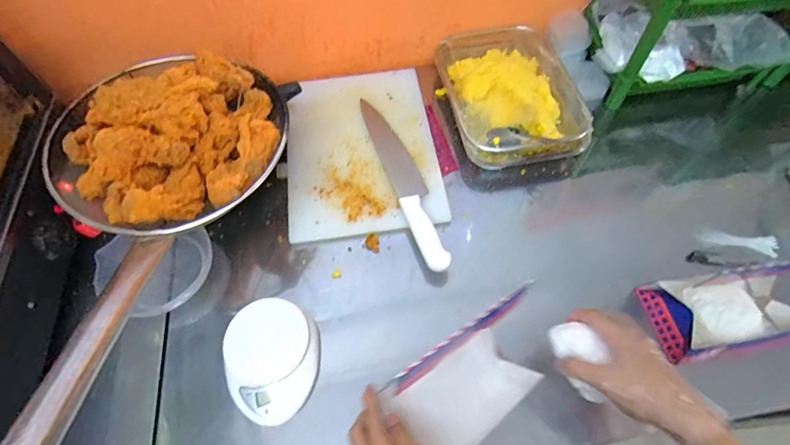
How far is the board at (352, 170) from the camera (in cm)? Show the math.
Edges: (365, 73), (365, 235)
Real size across the view ≈ 27.9 cm
Size in pixels = 235 − 73 = 162 px
Focal length ≈ 410 px
Distance from the camera = focal length × real size / size in pixels = 410 × 27.9 / 162 = 70.6 cm
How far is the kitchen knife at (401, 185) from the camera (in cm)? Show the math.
Edges: (367, 101), (441, 273)
Real size across the view ≈ 30.3 cm
Size in pixels = √((441 − 367)² + (273 − 101)²) = 187 px
Distance from the camera = focal length × real size / size in pixels = 410 × 30.3 / 187 = 66.4 cm
